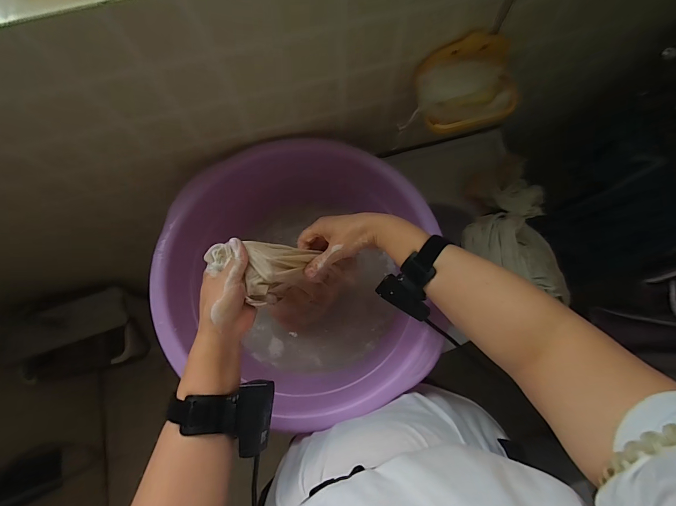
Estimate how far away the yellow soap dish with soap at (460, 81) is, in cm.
47.3
